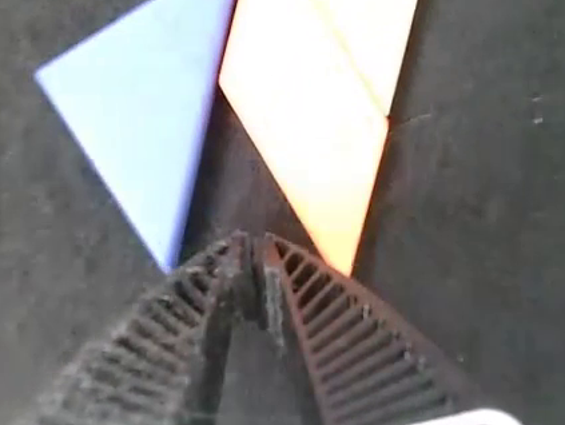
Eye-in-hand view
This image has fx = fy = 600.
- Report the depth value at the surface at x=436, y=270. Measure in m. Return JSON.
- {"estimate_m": 0.135}
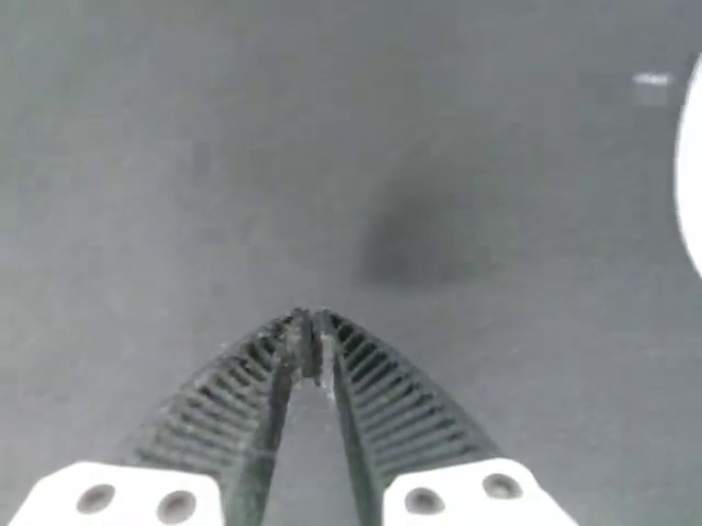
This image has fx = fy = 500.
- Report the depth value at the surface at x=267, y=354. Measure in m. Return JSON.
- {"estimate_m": 0.106}
